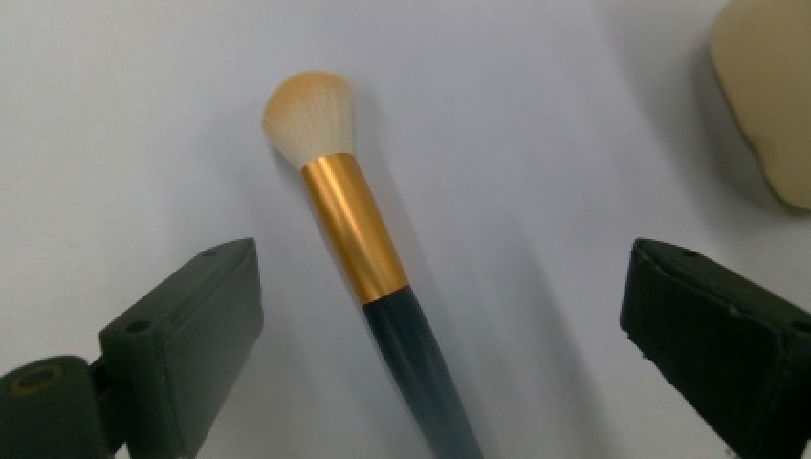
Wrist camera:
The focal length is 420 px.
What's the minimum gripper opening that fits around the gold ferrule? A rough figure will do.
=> Measured across, the gold ferrule comes to 17 mm.
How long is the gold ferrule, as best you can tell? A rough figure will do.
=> The span of the gold ferrule along its longest direction is 45 mm.
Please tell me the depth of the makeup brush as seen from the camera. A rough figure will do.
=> From the lens, the makeup brush is about 125 mm away.
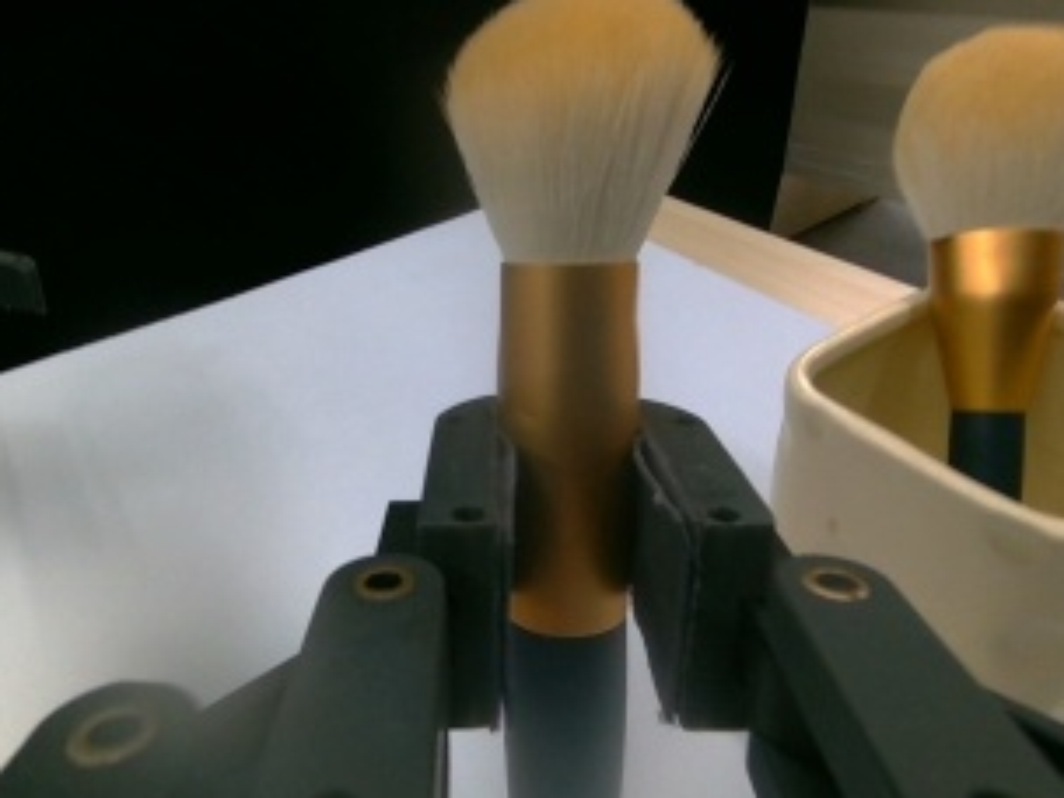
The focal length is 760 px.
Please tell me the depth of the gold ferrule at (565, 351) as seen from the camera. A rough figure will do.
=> From the lens, the gold ferrule at (565, 351) is about 78 mm away.
